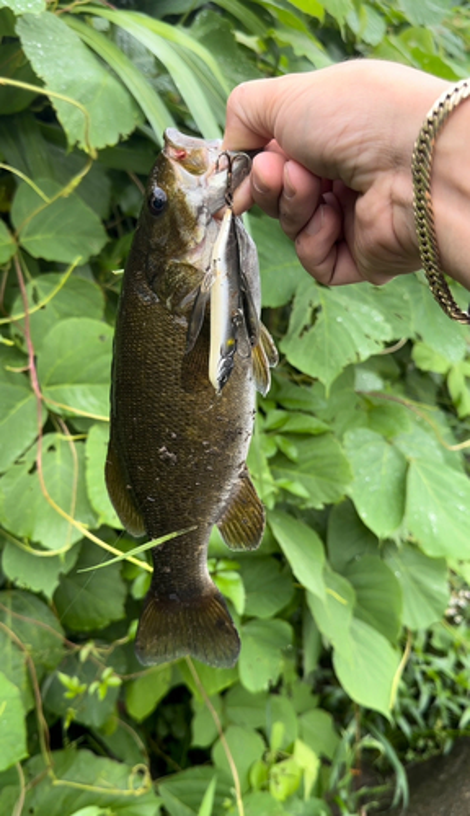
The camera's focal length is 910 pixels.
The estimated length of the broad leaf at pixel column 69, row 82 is 3.9 inches.
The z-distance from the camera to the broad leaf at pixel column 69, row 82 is 23.2 inches.
